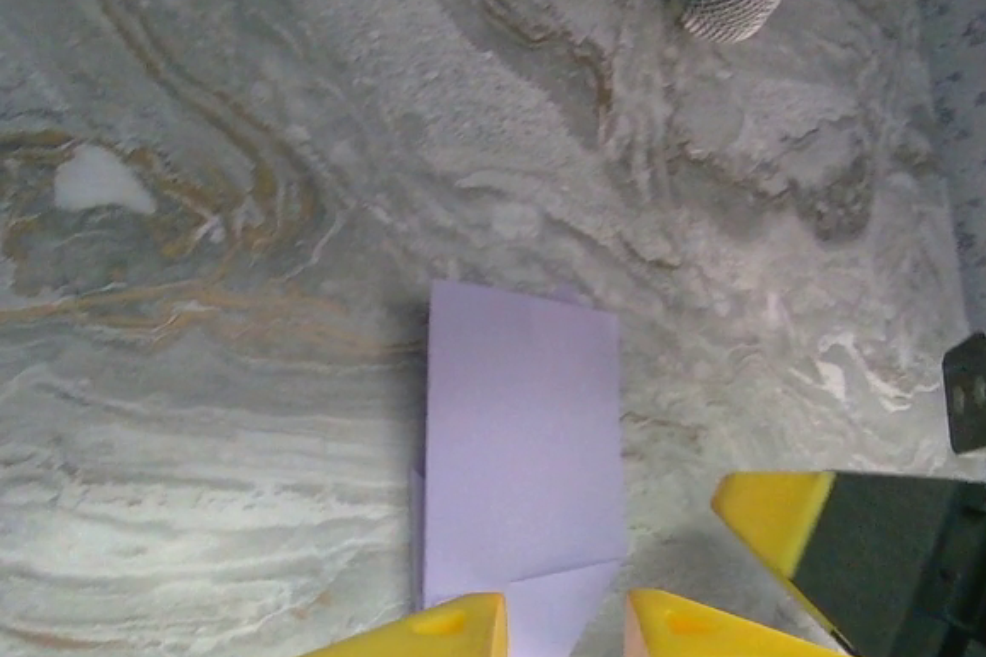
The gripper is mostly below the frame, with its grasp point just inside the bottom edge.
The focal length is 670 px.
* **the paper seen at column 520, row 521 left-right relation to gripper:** Left.
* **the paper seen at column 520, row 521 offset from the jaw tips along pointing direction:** 12.8 centimeters.
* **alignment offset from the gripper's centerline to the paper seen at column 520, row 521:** 1.5 centimeters left, then 8.0 centimeters down.
